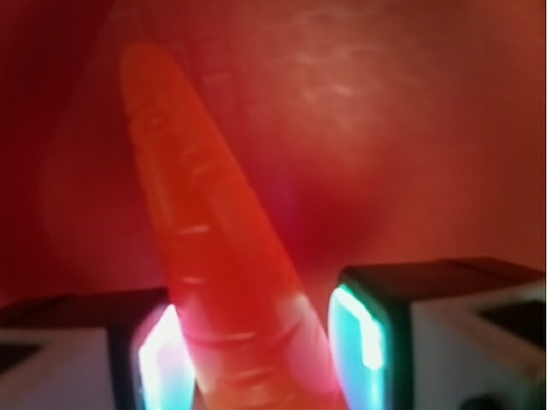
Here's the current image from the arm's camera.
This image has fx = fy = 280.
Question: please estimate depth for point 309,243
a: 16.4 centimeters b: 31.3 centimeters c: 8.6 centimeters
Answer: c: 8.6 centimeters

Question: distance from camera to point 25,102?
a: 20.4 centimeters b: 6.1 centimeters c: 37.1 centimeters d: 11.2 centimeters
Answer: b: 6.1 centimeters

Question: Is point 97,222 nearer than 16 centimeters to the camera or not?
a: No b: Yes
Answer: b: Yes

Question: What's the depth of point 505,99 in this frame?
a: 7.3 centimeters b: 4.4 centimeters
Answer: a: 7.3 centimeters

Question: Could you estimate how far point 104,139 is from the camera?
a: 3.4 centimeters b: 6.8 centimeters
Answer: b: 6.8 centimeters

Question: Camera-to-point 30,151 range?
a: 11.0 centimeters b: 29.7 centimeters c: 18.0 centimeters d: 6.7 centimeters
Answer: d: 6.7 centimeters

